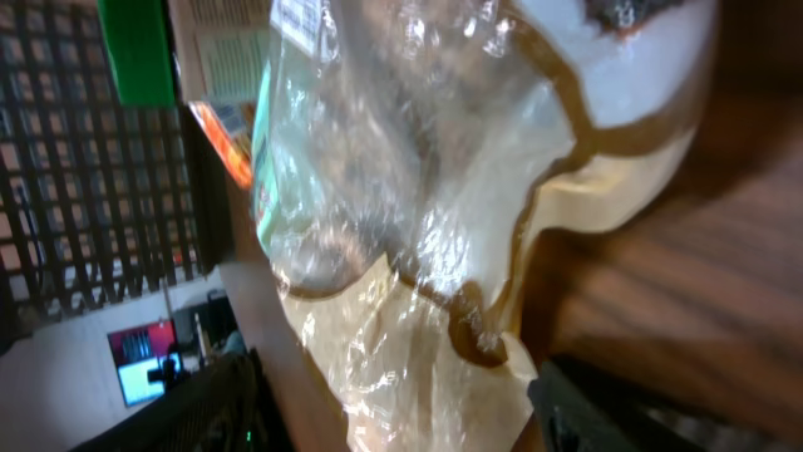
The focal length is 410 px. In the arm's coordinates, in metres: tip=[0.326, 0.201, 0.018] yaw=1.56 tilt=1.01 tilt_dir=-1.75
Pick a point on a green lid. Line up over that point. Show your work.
Green lid: pixel (132, 19)
Spot straight below the gripper: (475, 342)
Error right in the image ≈ -0.158 m
Error up in the image ≈ 0.096 m
Image right, in the arm's axes = (cos(yaw), sin(yaw)) = (cos(1.56), sin(1.56)) = (0.011, 1.000)
Image up, in the arm's axes = (-sin(yaw), cos(yaw)) = (-1.000, 0.011)
Move = error right × image right + error up × image up = -0.158 × (0.011, 1.000) + 0.096 × (-1.000, 0.011) = (-0.098, -0.157) m
New position = tip + move = (0.326, 0.201) + (-0.098, -0.157) = (0.228, 0.044) m
Distance to move = √((-0.098)² + (-0.157)²) = 0.185 m
Lined up before moving (within 0.02 m)? 0.185 ≥ 0.02, so no
